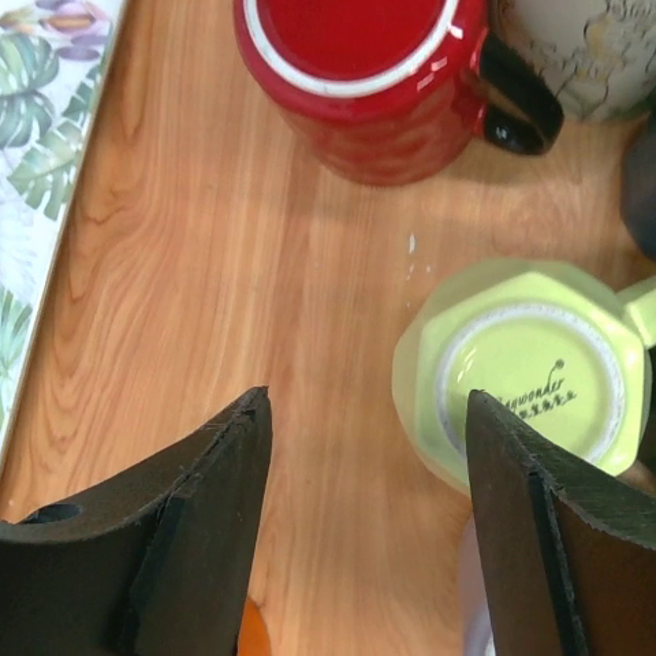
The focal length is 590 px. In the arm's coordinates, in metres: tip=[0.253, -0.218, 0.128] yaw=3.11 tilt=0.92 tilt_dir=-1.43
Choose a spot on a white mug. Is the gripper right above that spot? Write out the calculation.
White mug: at (610, 48)
Spot straight below the gripper: (384, 394)
Gap right in the picture ≈ 0.066 m
Gap up in the picture ≈ 0.108 m
Picture right, in the arm's axes = (cos(yaw), sin(yaw)) = (cos(3.11), sin(3.11)) = (-1.000, 0.032)
Picture up, in the arm's axes = (-sin(yaw), cos(yaw)) = (-0.032, -1.000)
Move = gap right × picture right + gap up × picture up = 0.066 × (-1.000, 0.032) + 0.108 × (-0.032, -1.000) = (-0.069, -0.106) m
Target = tip + move = (0.253, -0.218) + (-0.069, -0.106) = (0.184, -0.324) m
Distance to move = √((-0.069)² + (-0.106)²) = 0.126 m
Lined up (within 0.02 m)? 0.126 ≥ 0.02, so no
